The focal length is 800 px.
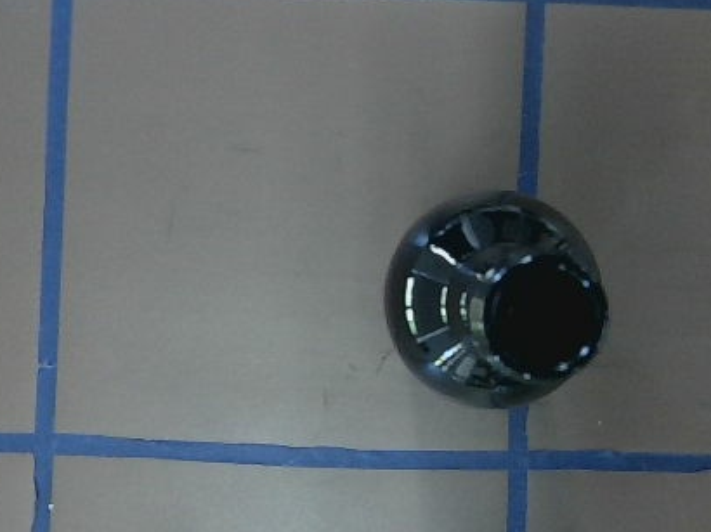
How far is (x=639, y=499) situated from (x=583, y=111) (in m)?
0.203

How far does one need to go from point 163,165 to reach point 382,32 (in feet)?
0.427

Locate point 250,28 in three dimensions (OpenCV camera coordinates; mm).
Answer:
(-53, -120, 418)

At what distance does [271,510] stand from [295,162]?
7.05 inches

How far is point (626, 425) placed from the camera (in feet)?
1.320

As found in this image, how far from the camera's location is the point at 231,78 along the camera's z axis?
418mm

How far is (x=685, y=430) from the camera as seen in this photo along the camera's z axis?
401mm

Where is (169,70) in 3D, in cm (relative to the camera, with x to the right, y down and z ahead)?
(-9.4, -9.9, 42.1)

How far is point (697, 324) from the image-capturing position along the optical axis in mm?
401

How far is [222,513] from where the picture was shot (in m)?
0.414

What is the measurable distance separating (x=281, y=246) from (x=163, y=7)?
13.5 cm

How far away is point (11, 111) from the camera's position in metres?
0.425

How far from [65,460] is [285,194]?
6.93 inches

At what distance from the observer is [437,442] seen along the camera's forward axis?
408 mm

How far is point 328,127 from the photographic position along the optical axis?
41.5 cm

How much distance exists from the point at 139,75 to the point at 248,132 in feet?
0.204

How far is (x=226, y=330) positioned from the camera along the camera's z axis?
0.416m

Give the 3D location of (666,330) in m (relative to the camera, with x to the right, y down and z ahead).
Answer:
(0.161, 0.033, 0.402)
